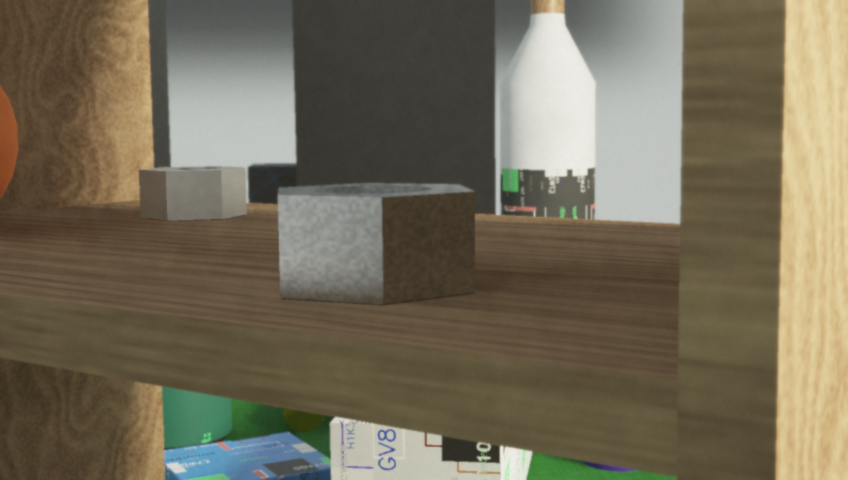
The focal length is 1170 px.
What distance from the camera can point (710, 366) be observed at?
0.153 meters

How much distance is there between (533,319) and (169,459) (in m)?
0.455

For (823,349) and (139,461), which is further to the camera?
(139,461)

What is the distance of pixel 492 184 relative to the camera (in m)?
3.208

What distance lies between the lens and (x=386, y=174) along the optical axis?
3183 mm

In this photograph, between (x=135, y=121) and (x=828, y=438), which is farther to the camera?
(x=135, y=121)

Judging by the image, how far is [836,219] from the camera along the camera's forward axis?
0.546 ft

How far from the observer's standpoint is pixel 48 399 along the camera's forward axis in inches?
18.22

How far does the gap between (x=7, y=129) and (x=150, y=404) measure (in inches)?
7.62

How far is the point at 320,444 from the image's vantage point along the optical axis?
2.411ft

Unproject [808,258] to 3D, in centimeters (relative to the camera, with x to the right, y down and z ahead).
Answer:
(5.1, 0.2, 15.6)

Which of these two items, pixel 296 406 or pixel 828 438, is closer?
pixel 828 438

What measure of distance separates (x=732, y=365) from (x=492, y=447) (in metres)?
0.361

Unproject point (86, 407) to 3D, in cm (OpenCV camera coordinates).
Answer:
(-13.9, 6.9, 47.9)

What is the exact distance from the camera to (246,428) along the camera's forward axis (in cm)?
77.4

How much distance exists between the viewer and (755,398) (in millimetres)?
150

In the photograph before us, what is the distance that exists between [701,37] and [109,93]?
0.371 metres

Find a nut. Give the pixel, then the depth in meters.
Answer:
[192,193], 0.396 meters
